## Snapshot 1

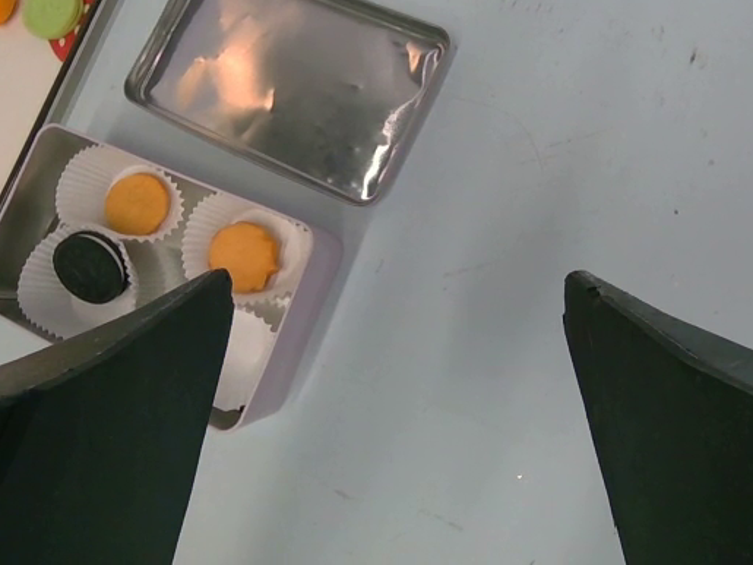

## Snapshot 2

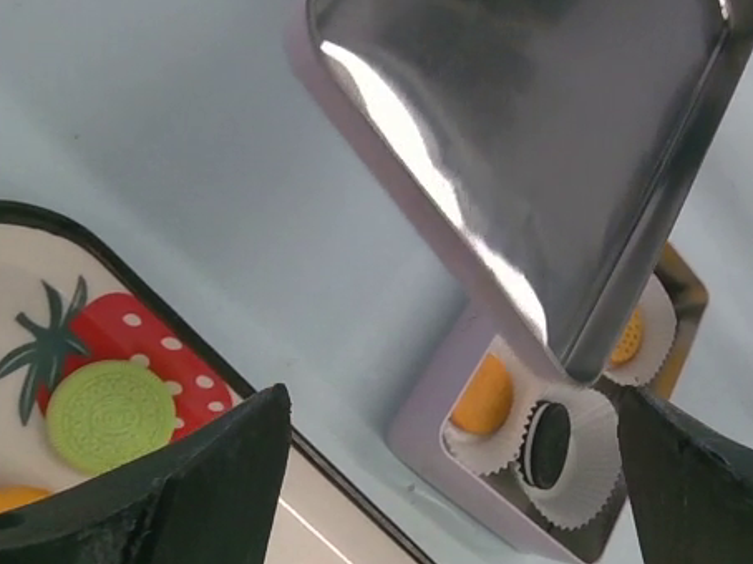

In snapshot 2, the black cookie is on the right.
